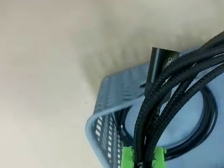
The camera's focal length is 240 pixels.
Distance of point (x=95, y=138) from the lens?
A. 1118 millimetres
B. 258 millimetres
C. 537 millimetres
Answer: B
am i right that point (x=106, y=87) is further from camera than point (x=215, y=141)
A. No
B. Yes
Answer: A
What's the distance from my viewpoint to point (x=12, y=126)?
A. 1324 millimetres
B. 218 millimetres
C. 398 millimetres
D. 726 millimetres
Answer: C
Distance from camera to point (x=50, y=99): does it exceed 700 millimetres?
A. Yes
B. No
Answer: B
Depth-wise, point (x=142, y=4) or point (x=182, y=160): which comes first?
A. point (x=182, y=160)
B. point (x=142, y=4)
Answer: B
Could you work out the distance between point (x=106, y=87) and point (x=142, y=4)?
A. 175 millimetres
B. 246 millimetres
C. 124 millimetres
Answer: C
